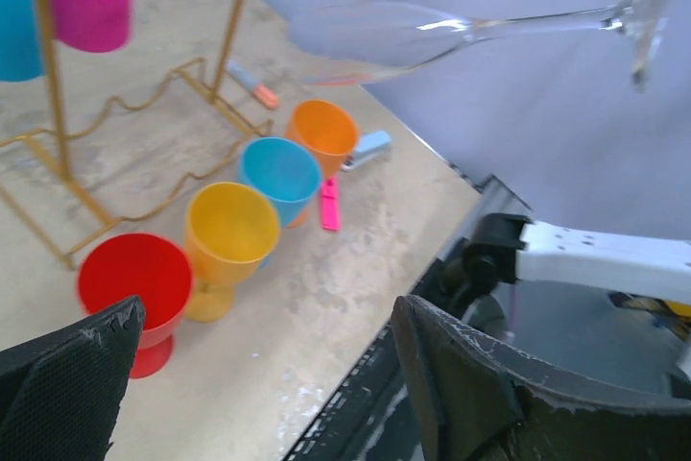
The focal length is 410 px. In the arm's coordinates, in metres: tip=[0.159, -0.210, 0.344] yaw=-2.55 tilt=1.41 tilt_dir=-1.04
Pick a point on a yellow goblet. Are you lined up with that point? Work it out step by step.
Yellow goblet: at (230, 220)
Where the gripper would land if lowered straight down: (182, 428)
Error right in the image: about 0.011 m
Error up in the image: about 0.179 m
Image right, in the arm's axes = (cos(yaw), sin(yaw)) = (cos(-2.55), sin(-2.55)) = (-0.830, -0.558)
Image up, in the arm's axes = (-sin(yaw), cos(yaw)) = (0.558, -0.830)
Move = error right * image right + error up * image up = 0.011 * (-0.830, -0.558) + 0.179 * (0.558, -0.830) = (0.091, -0.155) m
Goal = tip + move = (0.159, -0.210) + (0.091, -0.155) = (0.250, -0.365) m
Length of the move = sqrt(0.091^2 + (-0.155)^2) = 0.180 m
Lined up (within 0.02 m)? 0.180 >= 0.02, so no
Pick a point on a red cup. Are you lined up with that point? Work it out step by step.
Red cup: at (137, 264)
Where the gripper would land if lowered straight down: (182, 428)
Error right in the image: about -0.065 m
Error up in the image: about 0.109 m
Image right, in the arm's axes = (cos(yaw), sin(yaw)) = (cos(-2.55), sin(-2.55)) = (-0.830, -0.558)
Image up, in the arm's axes = (-sin(yaw), cos(yaw)) = (0.558, -0.830)
Move = error right * image right + error up * image up = -0.065 * (-0.830, -0.558) + 0.109 * (0.558, -0.830) = (0.115, -0.054) m
Goal = tip + move = (0.159, -0.210) + (0.115, -0.054) = (0.274, -0.264) m
Length of the move = sqrt(0.115^2 + (-0.054)^2) = 0.127 m
Lined up (within 0.02 m)? 0.127 >= 0.02, so no
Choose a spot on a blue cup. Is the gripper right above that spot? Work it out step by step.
Blue cup: at (278, 168)
Where the gripper would land if lowered straight down: (182, 428)
Error right in the image: about 0.056 m
Error up in the image: about 0.249 m
Image right, in the arm's axes = (cos(yaw), sin(yaw)) = (cos(-2.55), sin(-2.55)) = (-0.830, -0.558)
Image up, in the arm's axes = (-sin(yaw), cos(yaw)) = (0.558, -0.830)
Move = error right * image right + error up * image up = 0.056 * (-0.830, -0.558) + 0.249 * (0.558, -0.830) = (0.092, -0.238) m
Goal = tip + move = (0.159, -0.210) + (0.092, -0.238) = (0.251, -0.448) m
Length of the move = sqrt(0.092^2 + (-0.238)^2) = 0.255 m
Lined up (within 0.02 m)? 0.255 >= 0.02, so no
